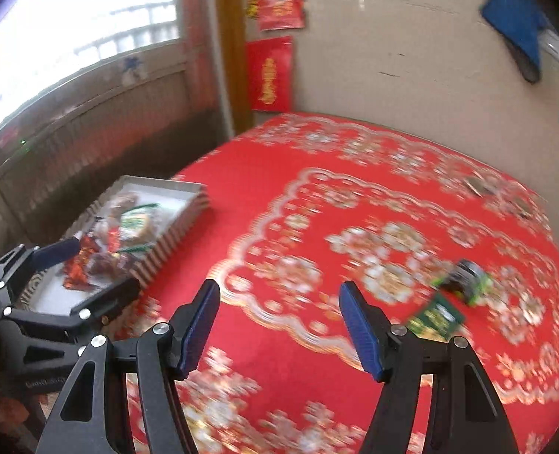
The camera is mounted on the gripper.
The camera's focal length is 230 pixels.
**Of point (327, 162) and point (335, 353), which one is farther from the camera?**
point (327, 162)

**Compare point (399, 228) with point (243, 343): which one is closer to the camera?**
point (243, 343)

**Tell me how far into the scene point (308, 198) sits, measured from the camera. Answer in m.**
0.331

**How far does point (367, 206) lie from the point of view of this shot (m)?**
0.313

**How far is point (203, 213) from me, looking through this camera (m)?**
0.324

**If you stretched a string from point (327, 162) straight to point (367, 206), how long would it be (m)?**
0.133

